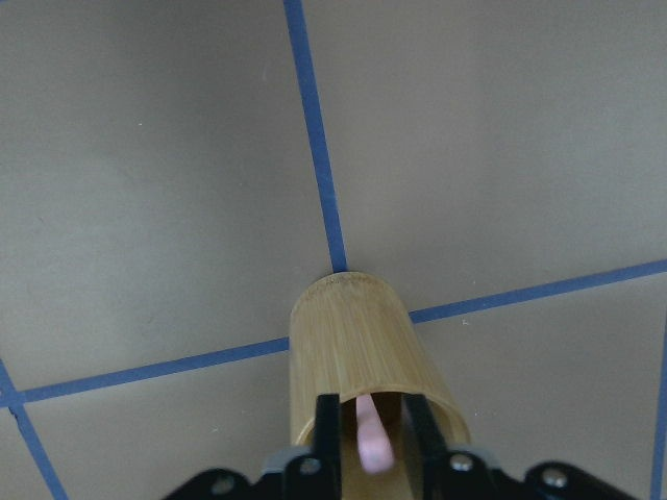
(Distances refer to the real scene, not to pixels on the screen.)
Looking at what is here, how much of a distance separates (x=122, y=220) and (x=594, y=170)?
29.8 cm

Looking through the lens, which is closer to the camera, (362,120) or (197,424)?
(362,120)

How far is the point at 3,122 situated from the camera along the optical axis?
0.883 feet

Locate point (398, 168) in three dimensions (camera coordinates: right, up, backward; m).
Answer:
(0.039, 0.051, -0.299)

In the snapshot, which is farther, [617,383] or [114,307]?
[617,383]

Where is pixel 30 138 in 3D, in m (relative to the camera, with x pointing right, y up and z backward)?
(-0.173, 0.063, -0.273)

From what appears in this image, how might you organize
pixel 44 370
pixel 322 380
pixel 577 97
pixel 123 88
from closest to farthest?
pixel 322 380 < pixel 123 88 < pixel 577 97 < pixel 44 370

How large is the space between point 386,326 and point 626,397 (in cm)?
24.6

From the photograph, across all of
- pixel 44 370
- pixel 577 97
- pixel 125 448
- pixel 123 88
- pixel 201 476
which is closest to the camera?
pixel 201 476

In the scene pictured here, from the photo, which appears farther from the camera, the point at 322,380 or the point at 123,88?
the point at 123,88

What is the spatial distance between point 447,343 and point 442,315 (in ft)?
0.076

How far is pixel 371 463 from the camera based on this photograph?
195 millimetres

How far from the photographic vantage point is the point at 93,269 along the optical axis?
0.993ft

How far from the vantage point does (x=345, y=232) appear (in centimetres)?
31.0

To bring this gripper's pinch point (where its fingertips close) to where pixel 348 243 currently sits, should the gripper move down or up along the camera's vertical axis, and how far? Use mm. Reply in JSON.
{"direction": "up", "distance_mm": 62}

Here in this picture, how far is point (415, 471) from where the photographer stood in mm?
133

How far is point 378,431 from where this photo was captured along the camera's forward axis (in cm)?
20.4

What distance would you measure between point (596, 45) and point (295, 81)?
0.179 metres

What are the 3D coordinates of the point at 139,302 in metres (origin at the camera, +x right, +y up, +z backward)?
(-0.127, -0.034, -0.313)

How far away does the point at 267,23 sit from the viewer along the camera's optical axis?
0.868ft

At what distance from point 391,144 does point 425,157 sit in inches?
0.92

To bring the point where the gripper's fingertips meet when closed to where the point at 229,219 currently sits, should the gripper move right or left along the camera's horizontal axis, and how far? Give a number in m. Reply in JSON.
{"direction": "left", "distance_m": 0.077}

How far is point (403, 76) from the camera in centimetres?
28.1

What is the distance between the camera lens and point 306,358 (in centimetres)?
24.8

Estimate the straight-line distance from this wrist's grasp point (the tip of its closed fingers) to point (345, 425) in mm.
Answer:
74

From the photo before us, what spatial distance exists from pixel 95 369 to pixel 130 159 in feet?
0.481

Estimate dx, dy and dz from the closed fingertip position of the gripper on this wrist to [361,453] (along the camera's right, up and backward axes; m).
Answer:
(-0.001, -0.026, -0.038)
